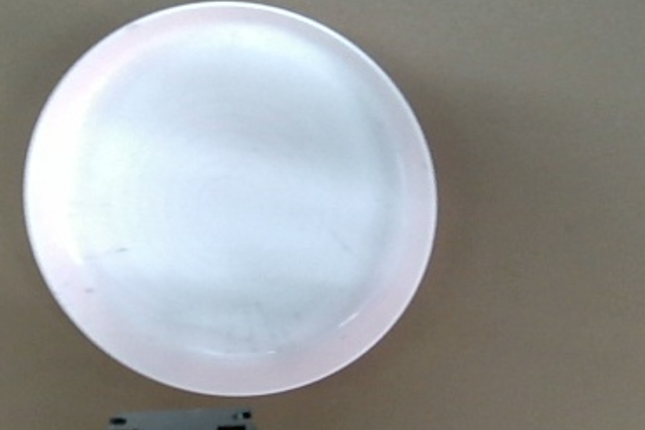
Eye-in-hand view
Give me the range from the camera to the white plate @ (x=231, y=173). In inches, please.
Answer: Looks like 12.3 in.
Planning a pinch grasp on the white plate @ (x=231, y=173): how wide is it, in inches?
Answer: About 7.3 in across.
